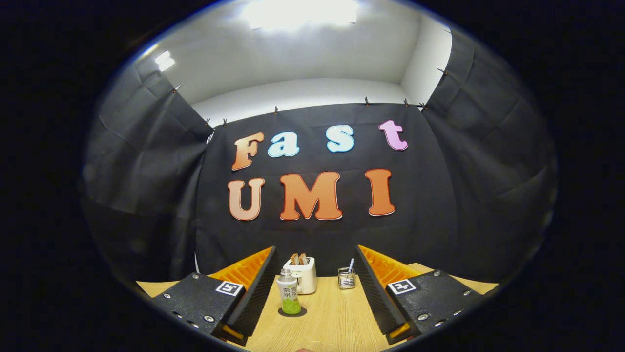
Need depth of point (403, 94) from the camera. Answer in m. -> About 1.616m.
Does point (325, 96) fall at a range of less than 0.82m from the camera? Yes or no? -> no
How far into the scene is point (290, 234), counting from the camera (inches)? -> Around 32.8in.
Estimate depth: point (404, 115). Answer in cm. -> About 110.3cm from the camera.
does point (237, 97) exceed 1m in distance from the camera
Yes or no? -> yes
